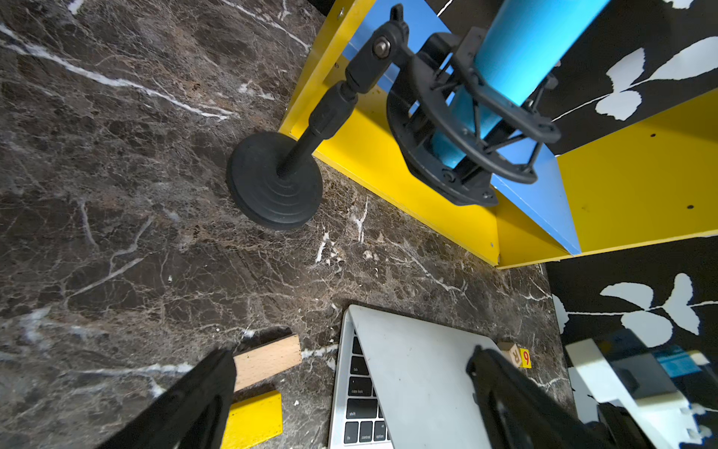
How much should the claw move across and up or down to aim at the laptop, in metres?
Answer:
right by 0.050 m, down by 0.166 m
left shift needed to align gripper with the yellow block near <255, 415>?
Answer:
yep
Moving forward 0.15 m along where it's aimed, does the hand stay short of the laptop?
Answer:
nope
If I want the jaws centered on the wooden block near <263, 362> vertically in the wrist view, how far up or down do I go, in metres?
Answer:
down by 0.117 m
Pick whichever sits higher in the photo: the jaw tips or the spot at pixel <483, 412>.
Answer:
the jaw tips
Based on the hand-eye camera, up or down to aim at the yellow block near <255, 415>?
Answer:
down
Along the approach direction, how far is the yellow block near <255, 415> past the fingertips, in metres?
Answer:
0.053 m
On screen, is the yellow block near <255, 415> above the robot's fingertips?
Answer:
nope
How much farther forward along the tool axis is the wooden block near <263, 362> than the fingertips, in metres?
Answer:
0.081 m
